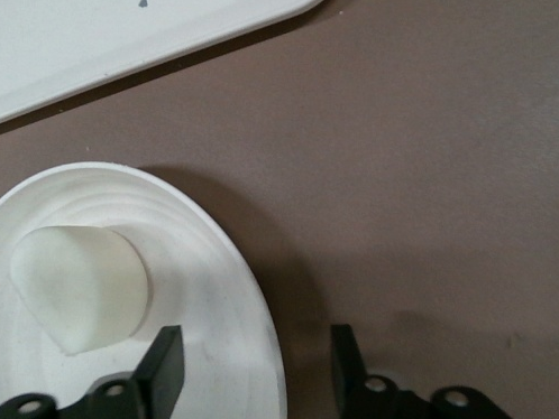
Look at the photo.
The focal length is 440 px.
Q: Which one is closer to the lens, the spot at pixel (58, 7) or the spot at pixel (400, 9), in this image?
A: In the depth comparison of the spot at pixel (58, 7) and the spot at pixel (400, 9), the closer one is the spot at pixel (400, 9).
Q: Which one is closer to the lens, the spot at pixel (170, 410) or the bun at (80, 280), in this image?
A: In the depth comparison of the spot at pixel (170, 410) and the bun at (80, 280), the closer one is the spot at pixel (170, 410).
Q: Which one is closer to the lens, the plate at (226, 288) or the spot at pixel (527, 281), in this image?
A: In the depth comparison of the plate at (226, 288) and the spot at pixel (527, 281), the closer one is the spot at pixel (527, 281).
Q: the depth at the spot at pixel (372, 6)? (in metres)
A: Measured from the camera, the spot at pixel (372, 6) is 0.18 m away.
Q: Using depth, how far is the plate at (226, 288) from the spot at pixel (527, 281)? (in metres)
A: The plate at (226, 288) and the spot at pixel (527, 281) are 0.12 m apart.
